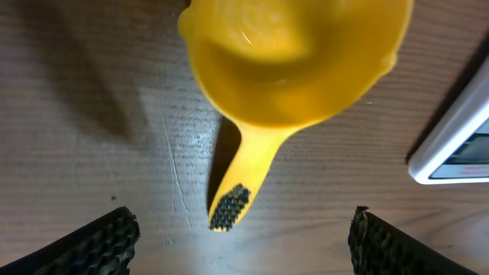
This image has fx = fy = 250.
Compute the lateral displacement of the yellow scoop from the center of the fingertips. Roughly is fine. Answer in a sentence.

The TCP must translate sideways to align with the yellow scoop, by 2 centimetres to the right.

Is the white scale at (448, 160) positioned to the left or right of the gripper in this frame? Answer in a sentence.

Measured against the claw, the white scale lies right.

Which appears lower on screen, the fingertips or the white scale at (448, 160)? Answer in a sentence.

In the camera image, the fingertips appear lower than the white scale at (448, 160).

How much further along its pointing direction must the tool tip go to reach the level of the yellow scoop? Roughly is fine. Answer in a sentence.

The yellow scoop lies ahead of the gripper tips, along the gripper axis, by 4 centimetres.

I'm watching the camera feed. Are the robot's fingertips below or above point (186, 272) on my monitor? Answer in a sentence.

The robot's fingertips appear above point (186, 272) in the picture.

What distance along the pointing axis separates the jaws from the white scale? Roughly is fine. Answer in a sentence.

Along where the gripper points, the separation between its tips and the white scale is 5 centimetres.

